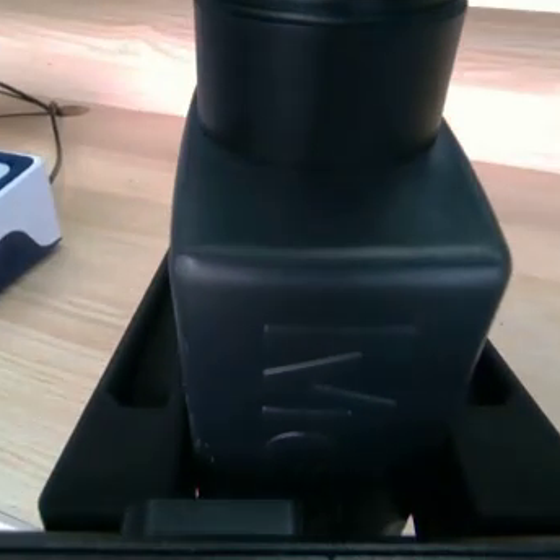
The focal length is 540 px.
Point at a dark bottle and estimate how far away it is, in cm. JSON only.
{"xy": [341, 253], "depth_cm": 5.6}
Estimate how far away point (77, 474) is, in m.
0.070
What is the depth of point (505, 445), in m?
0.075
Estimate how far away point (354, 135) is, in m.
0.062
